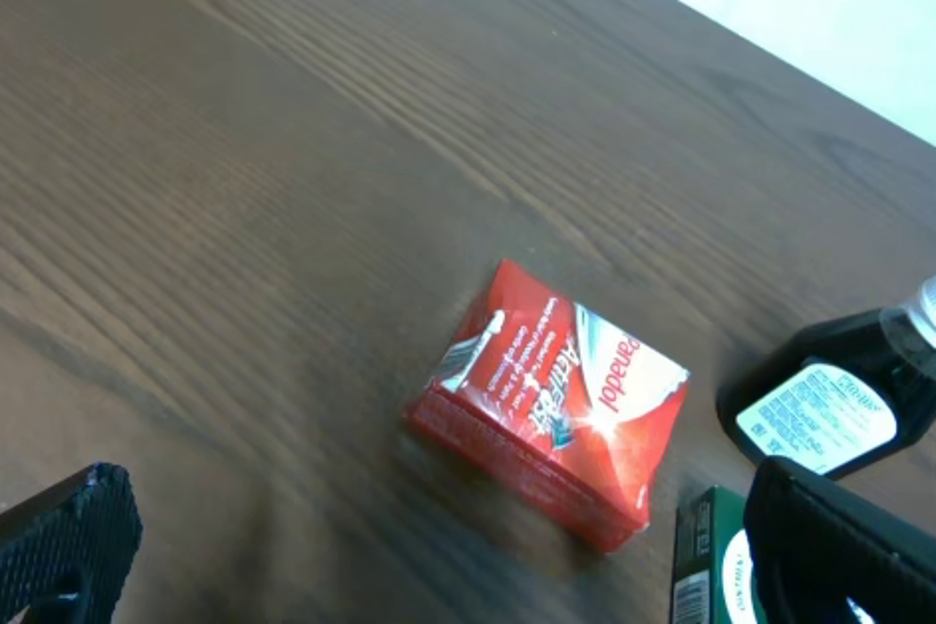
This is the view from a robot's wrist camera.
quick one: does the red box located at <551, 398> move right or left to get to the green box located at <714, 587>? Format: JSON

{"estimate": "right"}

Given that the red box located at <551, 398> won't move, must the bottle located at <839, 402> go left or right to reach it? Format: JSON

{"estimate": "left"}

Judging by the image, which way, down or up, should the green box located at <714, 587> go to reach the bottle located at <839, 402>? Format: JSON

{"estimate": "up"}

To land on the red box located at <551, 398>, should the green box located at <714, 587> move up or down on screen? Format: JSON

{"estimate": "up"}

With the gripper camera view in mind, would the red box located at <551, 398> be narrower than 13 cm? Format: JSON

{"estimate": true}

